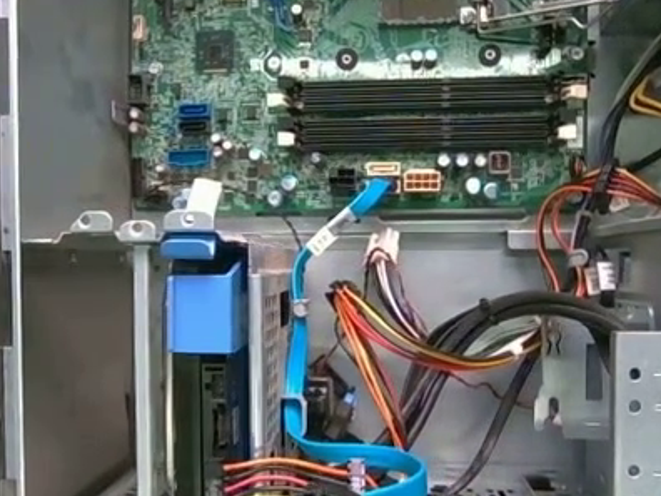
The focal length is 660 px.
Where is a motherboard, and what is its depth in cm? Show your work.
Position in the image: (344, 29)
Endpoints: (134, 43), (588, 43)
Size in pixels = 588 - 134 = 454 px
Physical size ≈ 24.6 cm
Depth = focal length * physical size / size in pixels = 660 * 24.6 / 454 = 35.8 cm
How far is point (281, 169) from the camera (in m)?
0.363
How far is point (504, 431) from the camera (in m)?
0.368
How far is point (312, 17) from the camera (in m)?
0.360
